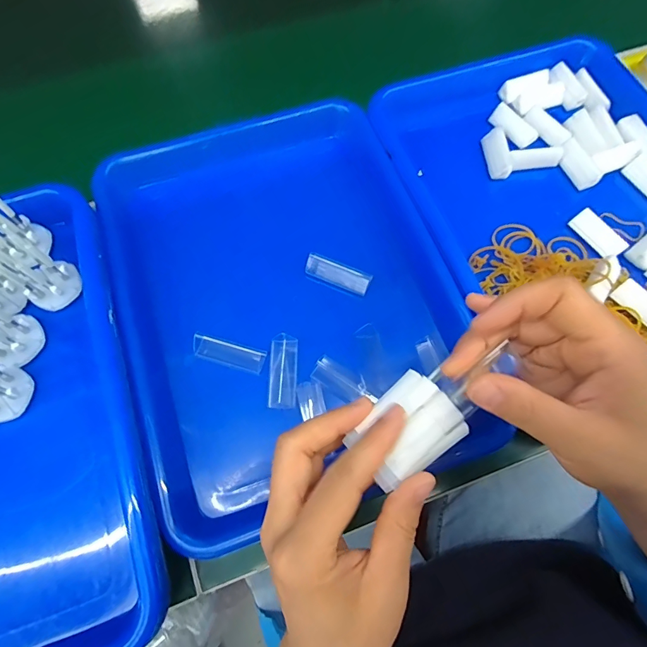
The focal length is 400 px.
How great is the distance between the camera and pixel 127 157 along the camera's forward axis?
33.8 cm

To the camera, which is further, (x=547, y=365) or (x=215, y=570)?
(x=215, y=570)

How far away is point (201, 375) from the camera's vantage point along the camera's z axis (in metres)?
0.30

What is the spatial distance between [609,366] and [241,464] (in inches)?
8.87

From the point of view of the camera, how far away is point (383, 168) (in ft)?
1.14

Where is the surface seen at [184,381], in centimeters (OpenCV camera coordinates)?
(-10.6, 4.5, 29.7)

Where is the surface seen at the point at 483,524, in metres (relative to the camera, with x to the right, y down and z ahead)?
(0.171, 0.216, 0.418)

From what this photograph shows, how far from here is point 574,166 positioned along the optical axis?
0.36 metres

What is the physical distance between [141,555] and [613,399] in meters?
0.26

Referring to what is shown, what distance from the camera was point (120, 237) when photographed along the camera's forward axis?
325 mm

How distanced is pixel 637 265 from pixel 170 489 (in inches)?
15.54

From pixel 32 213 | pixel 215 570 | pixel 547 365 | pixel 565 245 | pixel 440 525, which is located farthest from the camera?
pixel 440 525

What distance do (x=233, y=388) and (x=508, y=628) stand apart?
0.835ft

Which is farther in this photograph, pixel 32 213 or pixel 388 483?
pixel 32 213

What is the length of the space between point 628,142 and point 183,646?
862mm

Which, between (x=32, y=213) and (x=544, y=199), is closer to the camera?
(x=32, y=213)

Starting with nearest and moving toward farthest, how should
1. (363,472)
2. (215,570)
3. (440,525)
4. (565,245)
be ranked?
1. (363,472)
2. (215,570)
3. (565,245)
4. (440,525)

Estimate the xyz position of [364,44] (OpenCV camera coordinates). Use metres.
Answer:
(0.137, -0.932, 1.387)

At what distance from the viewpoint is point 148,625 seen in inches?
7.92

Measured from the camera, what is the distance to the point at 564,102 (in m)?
0.40

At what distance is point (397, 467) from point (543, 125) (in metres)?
0.35

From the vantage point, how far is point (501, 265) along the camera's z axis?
1.082ft

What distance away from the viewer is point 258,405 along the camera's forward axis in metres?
0.29
